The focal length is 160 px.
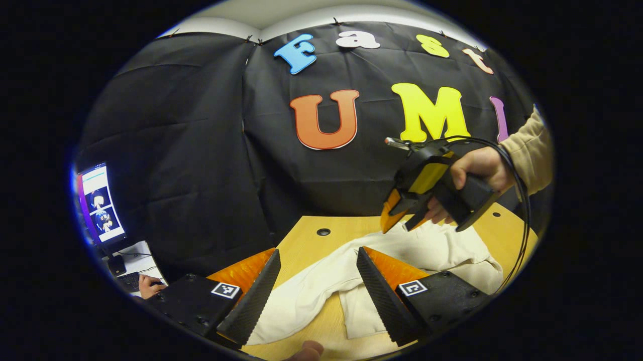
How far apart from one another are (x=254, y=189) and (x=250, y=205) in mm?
93

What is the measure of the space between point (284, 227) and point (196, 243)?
514 millimetres

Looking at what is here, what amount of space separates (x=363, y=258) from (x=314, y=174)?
586 millimetres

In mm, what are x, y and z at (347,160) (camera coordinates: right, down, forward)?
(109, -110, 639)

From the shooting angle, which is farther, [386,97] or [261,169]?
[261,169]

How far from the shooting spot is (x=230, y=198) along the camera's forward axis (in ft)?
2.28

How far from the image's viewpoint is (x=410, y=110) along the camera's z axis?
1.652ft

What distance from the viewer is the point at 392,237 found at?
468mm

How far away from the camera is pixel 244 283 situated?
7.6cm

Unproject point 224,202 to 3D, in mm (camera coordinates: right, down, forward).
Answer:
(-466, 101, 675)

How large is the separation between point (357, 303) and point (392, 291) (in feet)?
0.87

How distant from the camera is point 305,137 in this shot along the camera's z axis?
0.66 meters

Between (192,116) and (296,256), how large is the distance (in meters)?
0.79

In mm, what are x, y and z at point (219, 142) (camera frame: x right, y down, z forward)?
(-470, -222, 620)

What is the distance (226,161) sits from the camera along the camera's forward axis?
0.66 m

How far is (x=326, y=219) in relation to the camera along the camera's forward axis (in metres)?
0.69

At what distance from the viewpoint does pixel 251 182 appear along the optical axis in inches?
29.44

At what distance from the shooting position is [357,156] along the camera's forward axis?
0.62 metres
